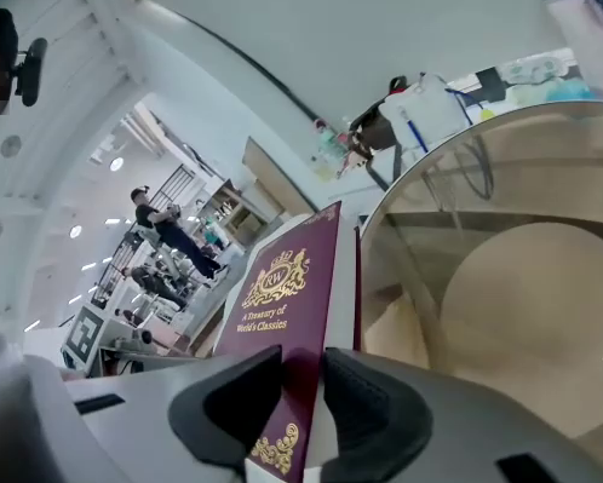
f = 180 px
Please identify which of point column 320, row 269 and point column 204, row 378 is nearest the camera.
Point column 320, row 269 and point column 204, row 378 differ in depth, and the closer of them is point column 204, row 378.
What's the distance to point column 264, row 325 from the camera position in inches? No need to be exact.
The depth at point column 264, row 325 is 5 inches.
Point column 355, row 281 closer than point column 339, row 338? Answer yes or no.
no
